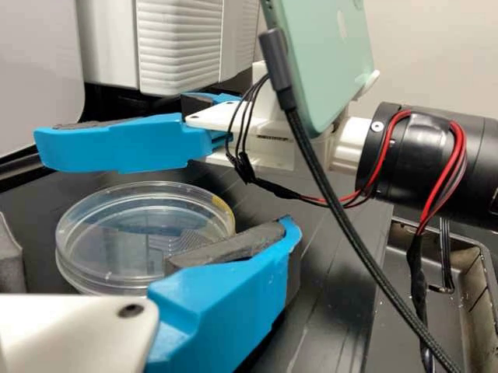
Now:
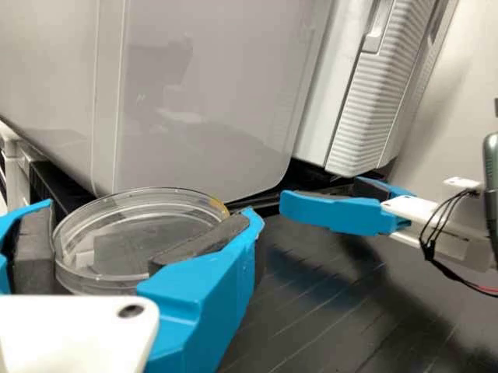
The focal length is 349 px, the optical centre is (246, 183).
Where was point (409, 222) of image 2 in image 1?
[231, 136]
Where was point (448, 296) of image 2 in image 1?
[294, 217]
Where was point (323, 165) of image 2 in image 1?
[137, 87]
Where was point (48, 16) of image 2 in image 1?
out of view
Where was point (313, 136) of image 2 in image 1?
[111, 48]
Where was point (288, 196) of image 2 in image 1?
[45, 138]
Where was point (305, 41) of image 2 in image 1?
out of view
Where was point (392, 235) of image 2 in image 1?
[209, 159]
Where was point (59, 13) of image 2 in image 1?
out of view
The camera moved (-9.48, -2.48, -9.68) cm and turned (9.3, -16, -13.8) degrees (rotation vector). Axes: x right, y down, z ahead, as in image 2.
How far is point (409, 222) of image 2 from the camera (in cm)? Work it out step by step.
In image 1: (231, 136)
Lens distortion: small
With the camera's turn undone = (231, 136) rotated by (-9.3, 16, 13.8) degrees = (334, 202)
Shift in x = 334 - 409 = -75 px
Pixels from centre = 334 - 246 = 88 px
Depth = (focal length * move right - pixels from centre * move ahead) / shift = (349 * (-9.48) - 88 * (-9.68)) / (-75) = (-3308.52 - (-851.84)) / (-75) = -2456.68 / (-75) = 32.8 cm
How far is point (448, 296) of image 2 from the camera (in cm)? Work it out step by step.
In image 1: (294, 217)
Lens distortion: small
With the camera's turn undone = (294, 217) rotated by (-9.3, 16, 13.8) degrees = (385, 305)
Shift in x = 385 - 448 = -63 px
Pixels from centre = 385 - 246 = 139 px
Depth = (focal length * move right - pixels from centre * move ahead) / shift = (349 * (-9.48) - 139 * (-9.68)) / (-63) = (-3308.52 - (-1345.52)) / (-63) = -1963 / (-63) = 31.2 cm
